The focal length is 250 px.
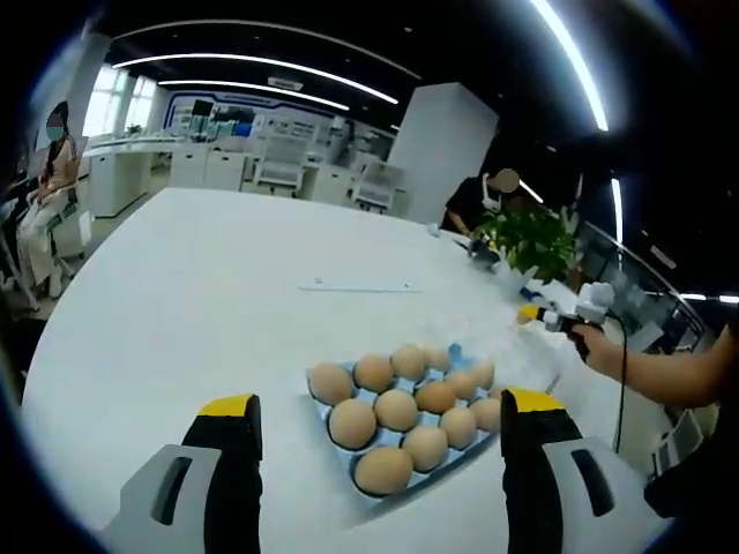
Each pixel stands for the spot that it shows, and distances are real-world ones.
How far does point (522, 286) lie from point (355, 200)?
2.18m

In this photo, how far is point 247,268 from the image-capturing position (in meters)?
0.39

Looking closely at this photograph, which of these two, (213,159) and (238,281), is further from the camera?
(213,159)

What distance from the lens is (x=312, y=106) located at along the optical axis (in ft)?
16.21

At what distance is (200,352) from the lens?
0.708 ft

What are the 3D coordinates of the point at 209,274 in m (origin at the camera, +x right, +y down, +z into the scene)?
(-0.275, -0.012, 0.336)

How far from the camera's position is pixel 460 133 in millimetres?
2762

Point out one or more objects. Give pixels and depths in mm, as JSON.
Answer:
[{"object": "blue egg tray", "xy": [456, 351], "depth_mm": 344}, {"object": "white table", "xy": [219, 300], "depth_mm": 298}]

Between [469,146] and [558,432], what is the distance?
143.89 inches

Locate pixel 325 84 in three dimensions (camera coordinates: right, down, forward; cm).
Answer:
(-123.8, -470.2, 437.5)

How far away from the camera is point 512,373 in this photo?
36.6cm

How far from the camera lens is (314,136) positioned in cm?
541.0

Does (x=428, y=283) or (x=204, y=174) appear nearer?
(x=428, y=283)

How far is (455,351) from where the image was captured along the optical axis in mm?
344

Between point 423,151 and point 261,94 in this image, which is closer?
point 423,151

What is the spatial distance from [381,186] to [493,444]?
2.80 meters

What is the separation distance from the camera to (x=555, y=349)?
1.688 ft

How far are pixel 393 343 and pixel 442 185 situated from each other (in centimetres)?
297.1
